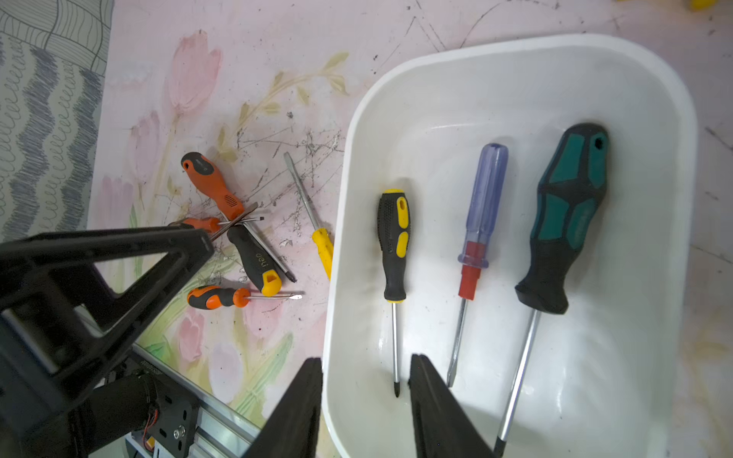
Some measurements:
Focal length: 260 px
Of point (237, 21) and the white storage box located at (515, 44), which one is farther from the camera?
point (237, 21)
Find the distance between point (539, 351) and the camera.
about 177 mm
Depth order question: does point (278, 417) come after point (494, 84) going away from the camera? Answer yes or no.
no
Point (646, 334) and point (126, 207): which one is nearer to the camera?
point (646, 334)
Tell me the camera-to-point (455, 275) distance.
about 202 mm
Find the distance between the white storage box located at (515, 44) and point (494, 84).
about 27 mm
